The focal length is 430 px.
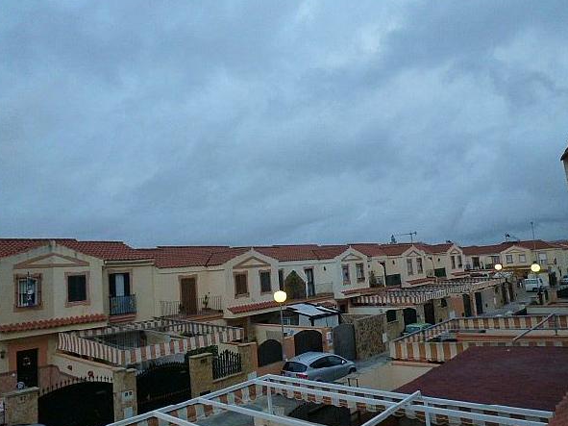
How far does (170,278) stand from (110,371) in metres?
10.5

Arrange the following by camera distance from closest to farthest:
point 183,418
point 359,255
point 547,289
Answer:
point 183,418
point 547,289
point 359,255

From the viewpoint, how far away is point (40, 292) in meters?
20.9

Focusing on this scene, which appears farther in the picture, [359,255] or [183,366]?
[359,255]

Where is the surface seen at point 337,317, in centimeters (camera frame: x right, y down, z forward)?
(372, 726, 2990)

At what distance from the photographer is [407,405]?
690 centimetres

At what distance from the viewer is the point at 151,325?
950 inches

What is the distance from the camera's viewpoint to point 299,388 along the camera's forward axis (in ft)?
27.4

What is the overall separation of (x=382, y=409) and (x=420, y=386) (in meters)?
2.04

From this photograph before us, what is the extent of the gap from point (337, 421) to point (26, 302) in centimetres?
1609

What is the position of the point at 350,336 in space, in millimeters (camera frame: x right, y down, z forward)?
(3745, 6963, 24419)

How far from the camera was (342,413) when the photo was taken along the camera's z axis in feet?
38.1

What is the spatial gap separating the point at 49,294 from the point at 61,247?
93.6 inches

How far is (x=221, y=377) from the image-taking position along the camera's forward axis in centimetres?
1790

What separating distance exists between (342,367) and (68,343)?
12.6 meters

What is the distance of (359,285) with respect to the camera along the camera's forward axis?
1541 inches

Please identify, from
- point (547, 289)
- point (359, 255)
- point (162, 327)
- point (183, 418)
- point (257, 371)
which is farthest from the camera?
point (359, 255)

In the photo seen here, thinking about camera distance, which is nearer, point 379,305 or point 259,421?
point 259,421

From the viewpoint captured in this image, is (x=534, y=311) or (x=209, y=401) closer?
(x=209, y=401)

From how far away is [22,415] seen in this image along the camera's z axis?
43.1ft

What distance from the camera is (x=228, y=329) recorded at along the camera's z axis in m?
21.1

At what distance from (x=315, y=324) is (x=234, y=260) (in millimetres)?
6922

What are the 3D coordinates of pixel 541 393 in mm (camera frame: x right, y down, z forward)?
(4867, 3419, 8135)
